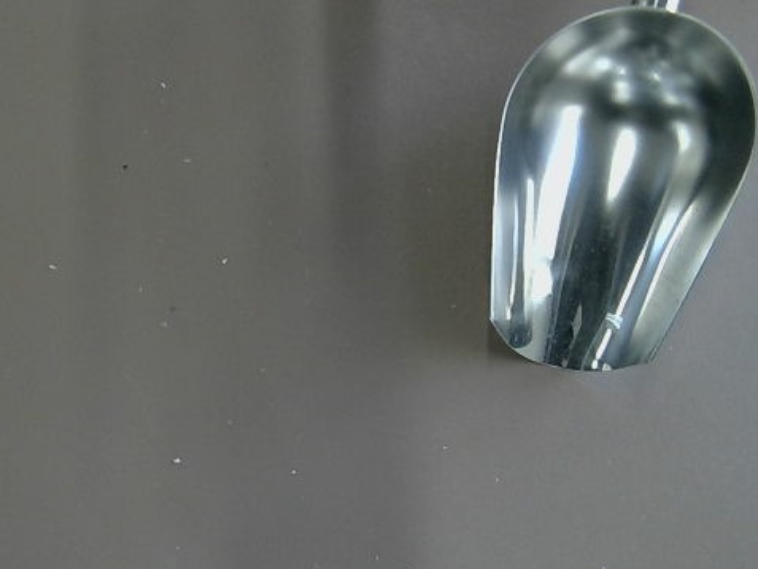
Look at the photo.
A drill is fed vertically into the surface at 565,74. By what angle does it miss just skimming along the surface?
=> around 47°
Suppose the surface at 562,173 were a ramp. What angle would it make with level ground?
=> around 22°
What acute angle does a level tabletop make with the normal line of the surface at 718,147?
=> around 58°
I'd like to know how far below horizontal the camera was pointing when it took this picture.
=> around 83°
